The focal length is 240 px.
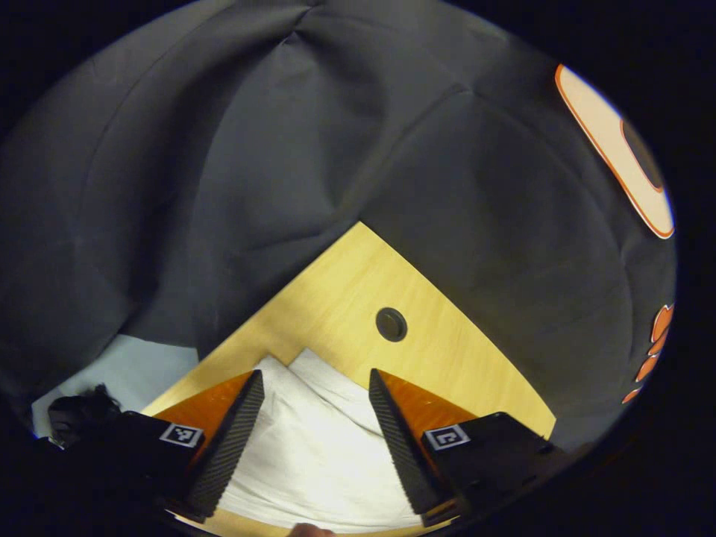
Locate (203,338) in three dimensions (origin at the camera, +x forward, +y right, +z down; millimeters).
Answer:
(468, -368, 196)

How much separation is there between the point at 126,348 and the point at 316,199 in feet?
2.972

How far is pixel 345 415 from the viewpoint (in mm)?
197

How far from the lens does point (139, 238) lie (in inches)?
10.29

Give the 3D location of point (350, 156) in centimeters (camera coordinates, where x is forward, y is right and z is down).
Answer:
(26.5, -0.5, -15.7)

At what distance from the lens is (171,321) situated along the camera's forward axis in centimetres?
48.5

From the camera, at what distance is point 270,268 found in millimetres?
350

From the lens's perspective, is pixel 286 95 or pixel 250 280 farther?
pixel 250 280

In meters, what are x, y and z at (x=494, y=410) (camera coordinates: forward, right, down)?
(0.307, 0.264, 0.283)

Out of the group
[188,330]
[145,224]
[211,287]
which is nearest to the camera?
[145,224]

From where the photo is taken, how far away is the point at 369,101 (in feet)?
0.687

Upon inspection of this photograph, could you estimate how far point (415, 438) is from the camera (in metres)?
0.067

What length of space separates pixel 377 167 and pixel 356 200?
0.226 ft

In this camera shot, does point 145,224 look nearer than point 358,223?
Yes

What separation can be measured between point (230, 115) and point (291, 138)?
8.2cm

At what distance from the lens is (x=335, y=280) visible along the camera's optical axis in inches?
11.97

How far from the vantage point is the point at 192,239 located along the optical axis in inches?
11.73

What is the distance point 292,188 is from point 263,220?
0.209ft

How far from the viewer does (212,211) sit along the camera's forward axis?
0.879 ft

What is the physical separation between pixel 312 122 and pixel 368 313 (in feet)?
0.892

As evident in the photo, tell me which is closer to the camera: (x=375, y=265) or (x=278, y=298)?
(x=278, y=298)

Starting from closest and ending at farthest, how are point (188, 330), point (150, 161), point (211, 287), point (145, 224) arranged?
point (150, 161), point (145, 224), point (211, 287), point (188, 330)

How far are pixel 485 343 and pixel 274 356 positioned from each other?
1.252 feet
